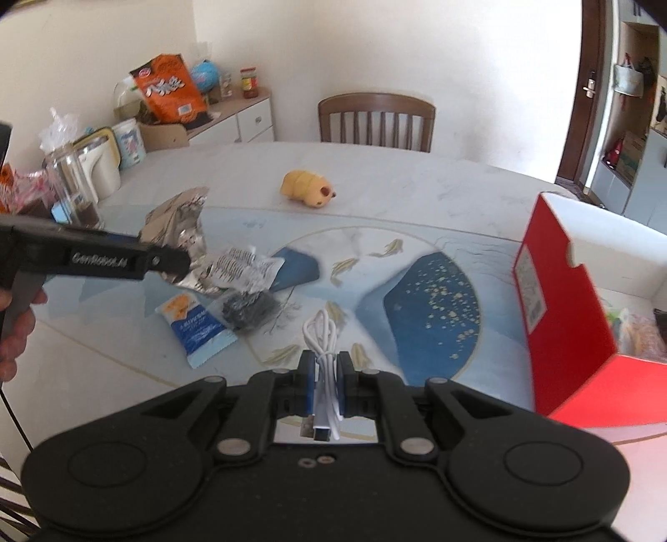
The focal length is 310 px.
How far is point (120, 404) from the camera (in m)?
0.225
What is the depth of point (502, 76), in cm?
85.0
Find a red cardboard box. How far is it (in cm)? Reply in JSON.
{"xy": [566, 264], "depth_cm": 20.1}
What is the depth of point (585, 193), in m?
2.110
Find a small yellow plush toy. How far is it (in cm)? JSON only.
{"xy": [307, 187], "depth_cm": 41.8}
